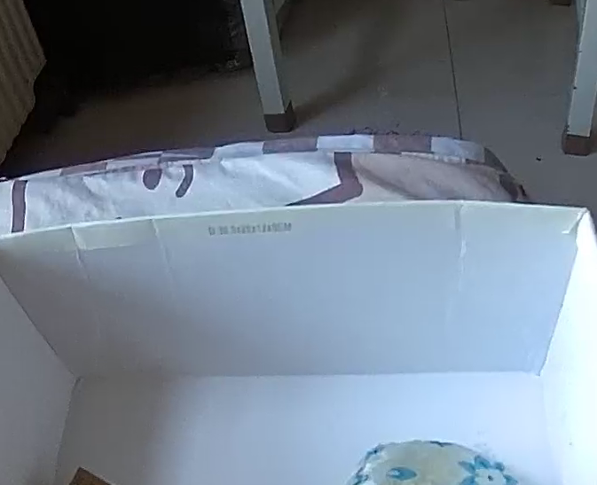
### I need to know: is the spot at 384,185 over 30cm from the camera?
yes

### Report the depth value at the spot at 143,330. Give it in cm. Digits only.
32

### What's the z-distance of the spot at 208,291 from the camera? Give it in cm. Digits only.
29

